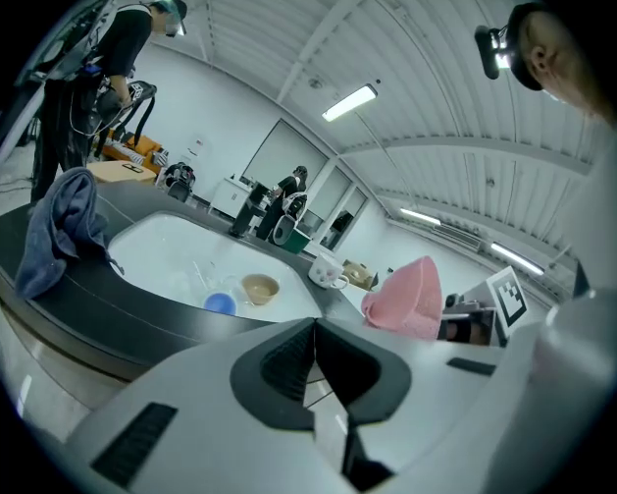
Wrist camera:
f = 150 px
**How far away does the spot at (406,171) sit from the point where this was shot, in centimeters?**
256.6 centimeters.

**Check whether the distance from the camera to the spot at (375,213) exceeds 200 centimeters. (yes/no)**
Yes.

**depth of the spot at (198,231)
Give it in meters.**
0.353 meters.

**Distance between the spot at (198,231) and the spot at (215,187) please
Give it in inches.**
128.8 inches.

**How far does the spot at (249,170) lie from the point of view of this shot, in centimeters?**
307.8 centimeters.

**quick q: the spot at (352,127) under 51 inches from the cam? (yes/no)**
No.

